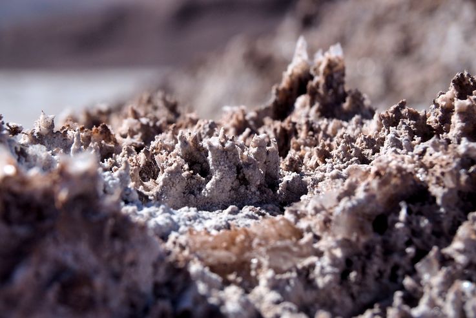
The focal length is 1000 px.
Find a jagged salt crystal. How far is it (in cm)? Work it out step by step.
Pixel: (300, 52)
Edges: (298, 63), (303, 36)
Span in pixels = √((303 − 298)² + (63 − 36)²) = 27 px
Physical span ≈ 1.2 cm
Distance = focal length × physical span ÷ span in pixels = 1000 × 1.2 ÷ 27 = 44.4 cm
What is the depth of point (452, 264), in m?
0.293
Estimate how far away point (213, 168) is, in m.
0.334
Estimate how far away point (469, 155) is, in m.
0.309
